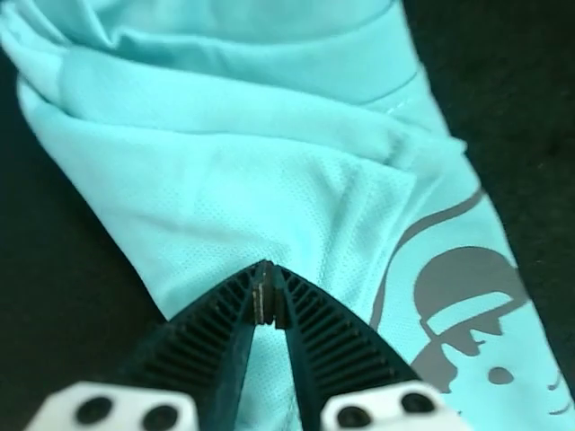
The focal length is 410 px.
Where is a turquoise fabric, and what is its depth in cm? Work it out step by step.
Position in the image: (225, 180)
Edge pixels: (143, 281), (460, 140)
Size in the image = sqrt((460 - 143)**2 + (281 - 140)**2) = 347 px
True size ~ 12.1 cm
Distance from the camera = focal length * true size / size in the image = 410 * 12.1 / 347 = 14.3 cm
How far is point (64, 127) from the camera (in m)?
0.127
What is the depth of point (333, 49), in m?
0.130
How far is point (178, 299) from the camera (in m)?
0.141
